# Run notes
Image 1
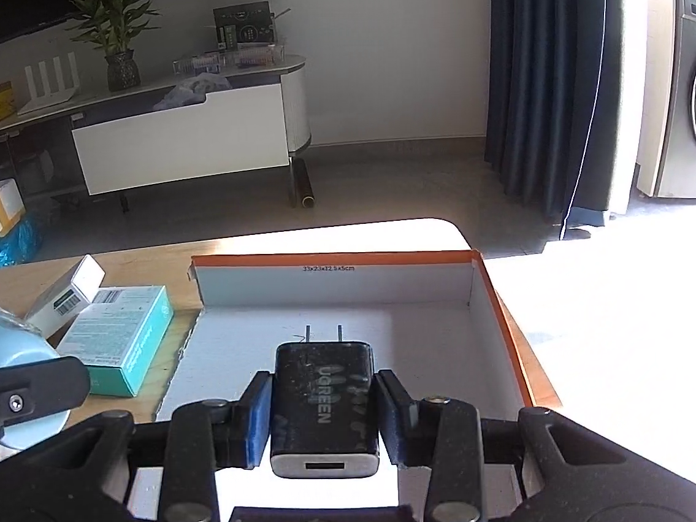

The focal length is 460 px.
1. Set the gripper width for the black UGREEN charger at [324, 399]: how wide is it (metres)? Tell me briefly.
It's about 0.025 m across.
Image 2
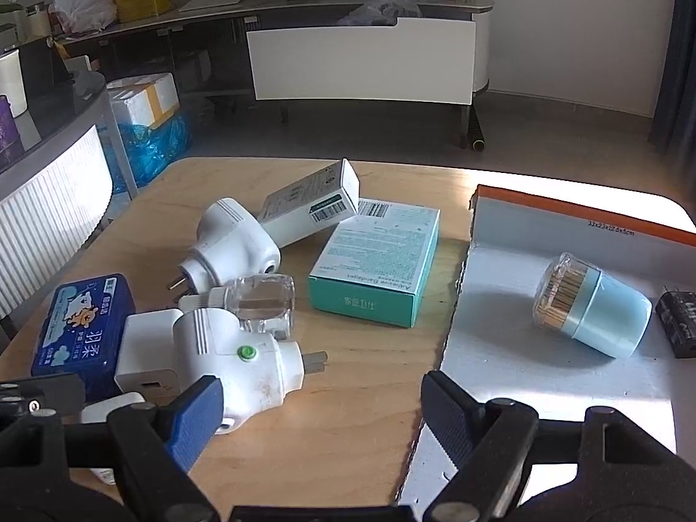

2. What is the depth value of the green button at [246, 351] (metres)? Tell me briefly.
0.213 m, roughly.
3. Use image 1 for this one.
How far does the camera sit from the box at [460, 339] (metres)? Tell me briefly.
I'd estimate 0.311 m.
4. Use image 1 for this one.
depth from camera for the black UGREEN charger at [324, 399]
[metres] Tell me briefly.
Roughly 0.115 m.
